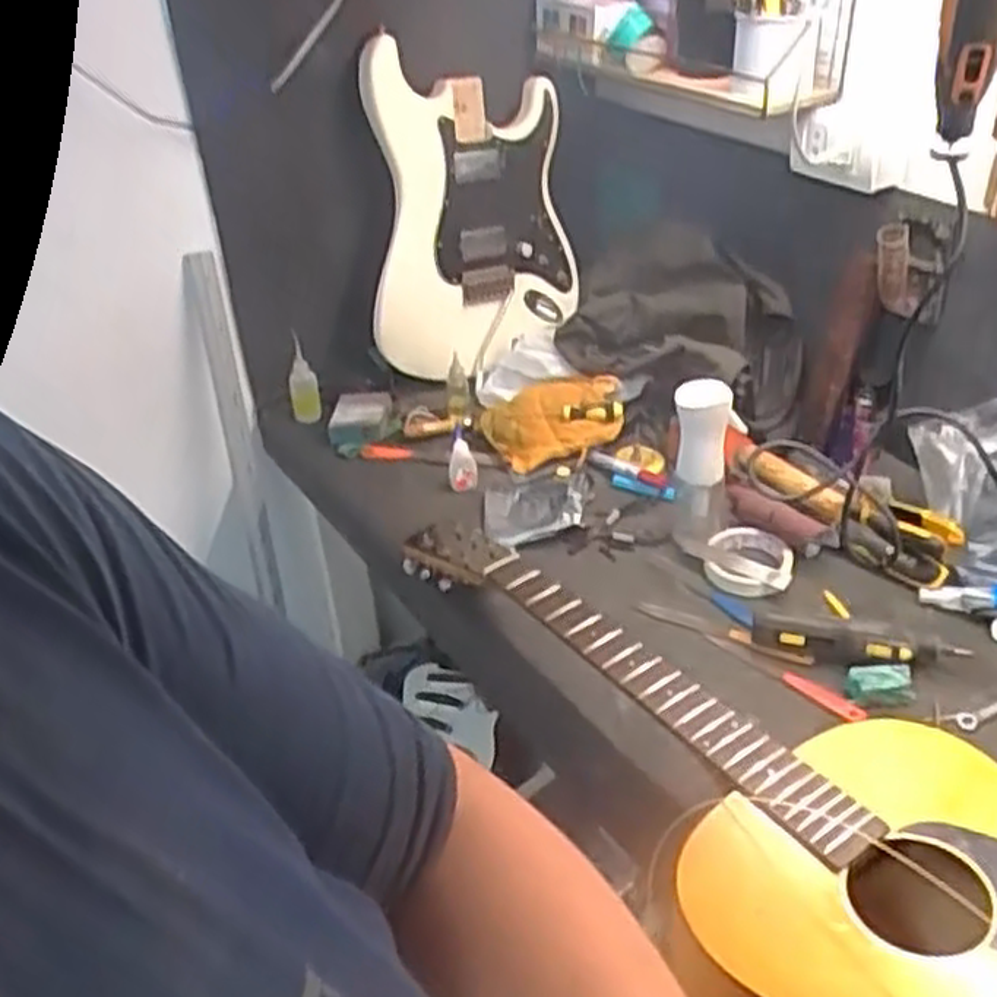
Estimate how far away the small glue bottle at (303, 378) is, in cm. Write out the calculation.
Opposite edges: (294, 331), (305, 424)
Physical size ≈ 12.6 cm
Apparent size = sqrt((305 - 294)^2 + (424 - 331)^2) = 94 px
Focal length ≈ 1030 px
Distance from the camera = focal length * physical size / apparent size = 1030 * 12.6 / 94 = 138.1 cm
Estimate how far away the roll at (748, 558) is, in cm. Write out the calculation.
Opposite edges: (702, 562), (794, 562)
Physical size ≈ 10.0 cm
Apparent size = 794 - 702 = 92 px
Distance from the camera = focal length * physical size / apparent size = 1030 * 10.0 / 92 = 112.0 cm
